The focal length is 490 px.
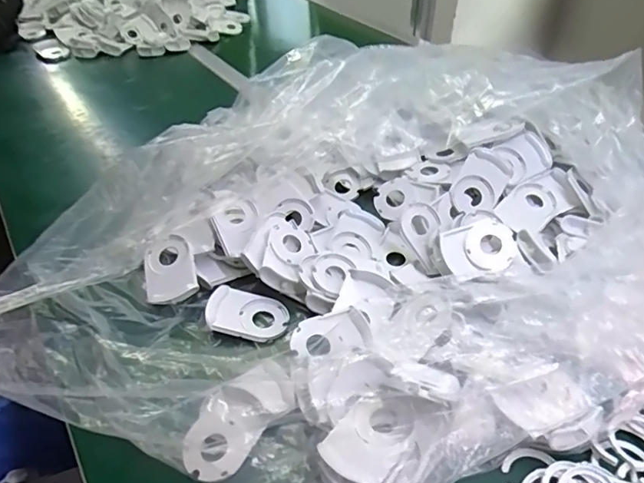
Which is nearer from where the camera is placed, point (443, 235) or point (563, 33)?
point (443, 235)

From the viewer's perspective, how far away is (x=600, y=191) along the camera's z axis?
22.75 inches

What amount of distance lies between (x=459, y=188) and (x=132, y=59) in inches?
34.82

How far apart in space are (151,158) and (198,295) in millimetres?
154

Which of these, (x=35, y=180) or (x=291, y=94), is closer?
(x=291, y=94)

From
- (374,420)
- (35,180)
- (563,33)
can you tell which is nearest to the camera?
(374,420)

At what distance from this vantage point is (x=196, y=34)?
1210mm

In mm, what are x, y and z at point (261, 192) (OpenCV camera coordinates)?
(-75, -59, 610)

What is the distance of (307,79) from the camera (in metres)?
0.58

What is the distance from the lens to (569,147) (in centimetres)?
63.9

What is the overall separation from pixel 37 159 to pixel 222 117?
1.082 ft

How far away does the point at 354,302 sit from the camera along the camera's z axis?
0.50 meters

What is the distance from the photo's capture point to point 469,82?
2.051ft

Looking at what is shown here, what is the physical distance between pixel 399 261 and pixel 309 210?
4.92 inches

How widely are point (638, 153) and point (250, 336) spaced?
0.49 meters

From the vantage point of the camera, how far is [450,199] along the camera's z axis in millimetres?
597

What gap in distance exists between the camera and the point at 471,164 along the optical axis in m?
0.60

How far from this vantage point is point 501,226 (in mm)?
531

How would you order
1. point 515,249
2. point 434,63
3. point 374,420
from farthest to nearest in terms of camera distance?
point 434,63 → point 515,249 → point 374,420

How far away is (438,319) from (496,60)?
1.234 feet

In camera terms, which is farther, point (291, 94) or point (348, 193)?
point (348, 193)

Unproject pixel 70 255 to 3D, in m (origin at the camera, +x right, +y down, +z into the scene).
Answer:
(-0.259, 0.016, 0.505)

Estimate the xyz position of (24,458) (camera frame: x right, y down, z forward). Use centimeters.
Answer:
(-50.3, 36.8, 79.7)
